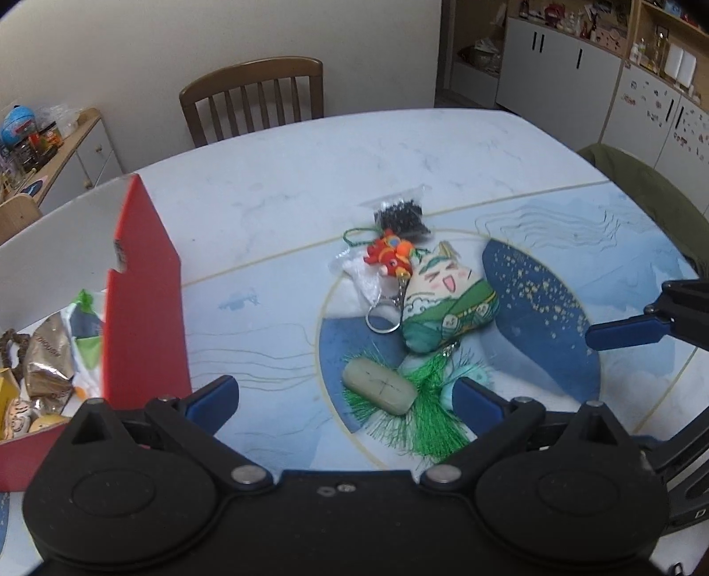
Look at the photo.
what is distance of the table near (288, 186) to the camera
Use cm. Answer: Looks like 37.0 centimetres.
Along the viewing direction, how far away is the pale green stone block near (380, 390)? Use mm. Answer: Maybe 205 millimetres.
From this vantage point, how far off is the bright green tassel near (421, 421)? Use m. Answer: I'd say 0.205 metres.
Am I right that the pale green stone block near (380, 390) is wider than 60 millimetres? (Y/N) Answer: N.
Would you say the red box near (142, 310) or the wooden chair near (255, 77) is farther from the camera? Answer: I think the wooden chair.
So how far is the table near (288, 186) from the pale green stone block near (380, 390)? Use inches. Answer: Just about 10.6 inches.
